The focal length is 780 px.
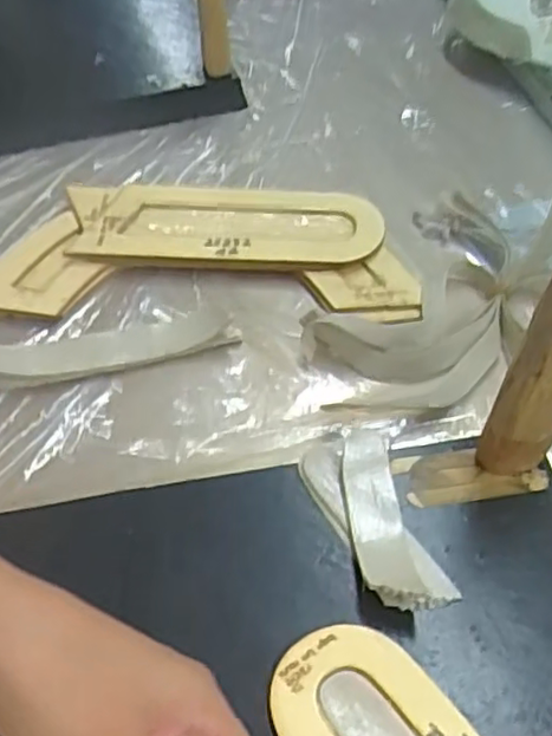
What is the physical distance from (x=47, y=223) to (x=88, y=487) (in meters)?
0.21

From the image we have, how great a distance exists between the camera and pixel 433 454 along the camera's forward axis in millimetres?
406

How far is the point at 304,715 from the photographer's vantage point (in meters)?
0.32

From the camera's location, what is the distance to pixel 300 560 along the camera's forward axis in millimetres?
366

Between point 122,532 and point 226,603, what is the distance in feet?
0.21

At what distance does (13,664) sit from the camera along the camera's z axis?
0.23 metres

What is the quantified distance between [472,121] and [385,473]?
0.37 metres

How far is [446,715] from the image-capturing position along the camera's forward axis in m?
0.32

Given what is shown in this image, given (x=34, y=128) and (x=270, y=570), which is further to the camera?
(x=34, y=128)

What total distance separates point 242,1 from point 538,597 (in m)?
0.61

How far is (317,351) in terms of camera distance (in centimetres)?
48.1

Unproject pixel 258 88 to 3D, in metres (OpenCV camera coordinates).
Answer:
(-0.014, -0.232, 0.682)

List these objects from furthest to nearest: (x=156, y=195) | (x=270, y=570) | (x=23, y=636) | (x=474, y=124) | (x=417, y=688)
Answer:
(x=474, y=124)
(x=156, y=195)
(x=270, y=570)
(x=417, y=688)
(x=23, y=636)

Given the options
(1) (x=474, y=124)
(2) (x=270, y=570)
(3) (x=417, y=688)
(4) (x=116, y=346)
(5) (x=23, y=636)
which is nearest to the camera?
(5) (x=23, y=636)

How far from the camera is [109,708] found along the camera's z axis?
0.774ft

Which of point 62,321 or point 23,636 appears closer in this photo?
point 23,636

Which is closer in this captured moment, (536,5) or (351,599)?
(351,599)

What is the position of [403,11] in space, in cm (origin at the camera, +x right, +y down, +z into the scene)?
(11.8, -32.4, 74.4)

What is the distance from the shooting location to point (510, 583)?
358mm

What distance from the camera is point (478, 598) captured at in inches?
13.93

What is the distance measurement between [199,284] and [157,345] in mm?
57

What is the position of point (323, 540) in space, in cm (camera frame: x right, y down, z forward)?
(2.3, 8.5, 37.3)
